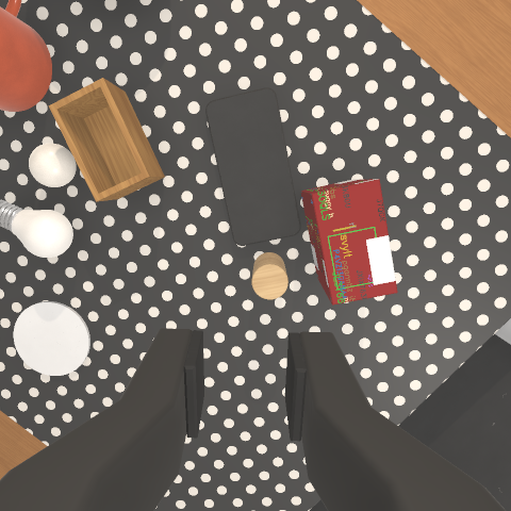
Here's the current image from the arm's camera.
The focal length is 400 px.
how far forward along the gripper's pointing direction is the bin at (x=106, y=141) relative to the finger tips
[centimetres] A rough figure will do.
34 cm
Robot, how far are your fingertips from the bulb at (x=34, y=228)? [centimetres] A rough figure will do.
35 cm
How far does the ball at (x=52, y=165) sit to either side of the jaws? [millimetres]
left 185 mm
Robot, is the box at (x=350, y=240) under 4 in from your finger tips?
no
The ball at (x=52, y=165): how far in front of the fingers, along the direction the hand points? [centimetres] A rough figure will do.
30 cm
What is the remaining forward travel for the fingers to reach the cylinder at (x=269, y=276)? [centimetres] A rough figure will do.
25 cm
